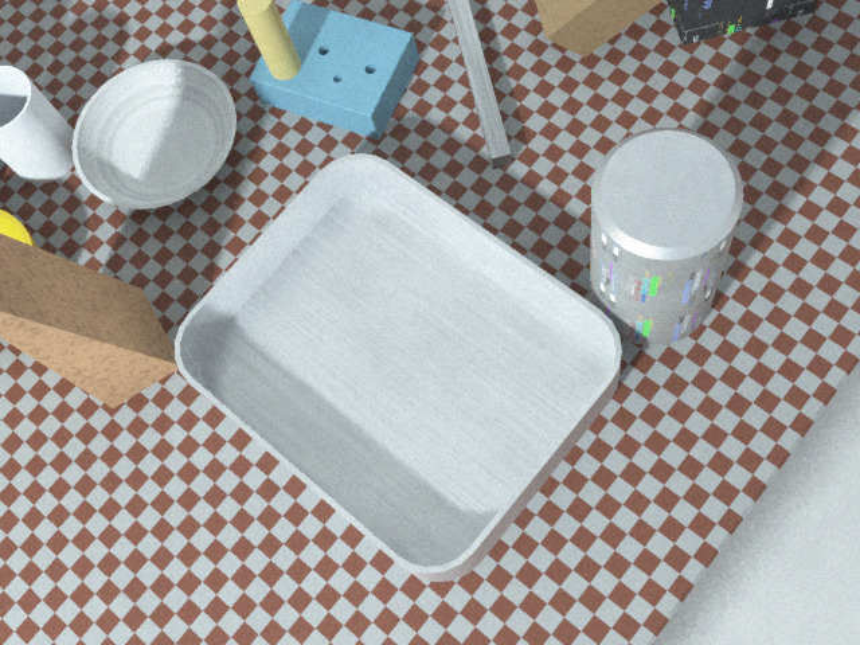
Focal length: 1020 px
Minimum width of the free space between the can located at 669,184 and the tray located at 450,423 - 0.4 centimeters
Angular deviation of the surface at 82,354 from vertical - 0 deg
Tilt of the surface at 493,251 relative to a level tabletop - 89 deg
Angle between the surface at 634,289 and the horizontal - 90 deg
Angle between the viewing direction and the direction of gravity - 22 deg
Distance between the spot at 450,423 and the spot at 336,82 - 21.8 centimeters
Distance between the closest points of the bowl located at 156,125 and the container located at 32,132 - 0.7 centimeters
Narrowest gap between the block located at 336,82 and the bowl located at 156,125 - 1.4 centimeters
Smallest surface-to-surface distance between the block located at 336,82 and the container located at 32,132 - 12.0 centimeters
